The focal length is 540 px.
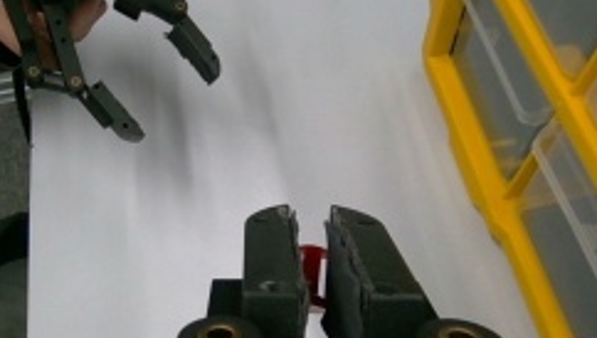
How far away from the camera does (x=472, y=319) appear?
0.323m

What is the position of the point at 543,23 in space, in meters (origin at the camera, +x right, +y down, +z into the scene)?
(0.119, -0.071, 0.278)

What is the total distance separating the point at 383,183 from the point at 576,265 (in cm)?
13.3

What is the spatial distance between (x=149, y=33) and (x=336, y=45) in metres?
0.160

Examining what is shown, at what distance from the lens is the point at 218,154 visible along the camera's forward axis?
39.2 cm

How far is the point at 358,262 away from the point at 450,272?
0.899 ft

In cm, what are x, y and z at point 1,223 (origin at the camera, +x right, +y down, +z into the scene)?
(-30.1, 5.4, 51.7)

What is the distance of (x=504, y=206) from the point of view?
13.27 inches

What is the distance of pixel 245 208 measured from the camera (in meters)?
0.367

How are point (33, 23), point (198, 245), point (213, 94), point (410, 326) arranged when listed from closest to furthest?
point (410, 326), point (33, 23), point (198, 245), point (213, 94)

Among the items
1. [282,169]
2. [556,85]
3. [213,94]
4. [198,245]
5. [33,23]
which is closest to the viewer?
[556,85]

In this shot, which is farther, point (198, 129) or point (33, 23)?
point (198, 129)

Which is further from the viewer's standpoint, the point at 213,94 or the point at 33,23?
the point at 213,94

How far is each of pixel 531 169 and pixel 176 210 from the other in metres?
0.222

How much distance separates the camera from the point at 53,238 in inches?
13.92

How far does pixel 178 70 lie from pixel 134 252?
163 mm

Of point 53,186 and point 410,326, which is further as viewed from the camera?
point 53,186

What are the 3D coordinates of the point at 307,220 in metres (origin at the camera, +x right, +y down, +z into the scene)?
(0.005, 0.035, 0.361)

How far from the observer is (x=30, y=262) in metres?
0.343

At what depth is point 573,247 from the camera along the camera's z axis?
0.280m

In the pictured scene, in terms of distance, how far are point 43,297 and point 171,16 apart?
0.643ft

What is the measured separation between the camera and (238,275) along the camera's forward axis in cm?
33.7

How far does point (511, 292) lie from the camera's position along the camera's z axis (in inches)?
13.06
